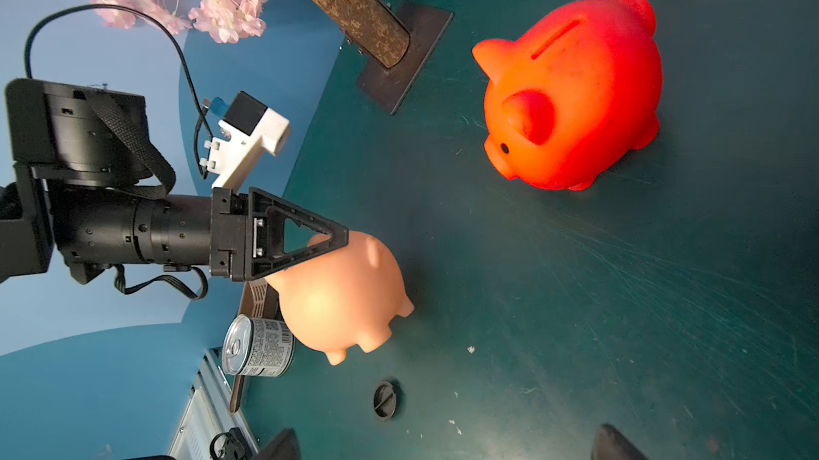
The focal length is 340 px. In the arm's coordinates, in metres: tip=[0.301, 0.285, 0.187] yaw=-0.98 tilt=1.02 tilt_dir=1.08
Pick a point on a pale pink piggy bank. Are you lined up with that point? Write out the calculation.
Pale pink piggy bank: pixel (341, 293)
Where the gripper would land, going straight down: (601, 434)
Error right in the image: about -0.163 m
Error up in the image: about 0.096 m
Image right, in the arm's axes = (cos(yaw), sin(yaw)) = (cos(-0.98), sin(-0.98)) = (0.557, -0.830)
Image up, in the arm's axes = (-sin(yaw), cos(yaw)) = (0.830, 0.557)
Move = error right * image right + error up * image up = -0.163 * (0.557, -0.830) + 0.096 * (0.830, 0.557) = (-0.011, 0.189) m
New position = tip + move = (0.301, 0.285) + (-0.011, 0.189) = (0.290, 0.474) m
Length of the move = sqrt((-0.011)^2 + 0.189^2) = 0.189 m
Lined up (within 0.02 m)? 0.189 >= 0.02, so no
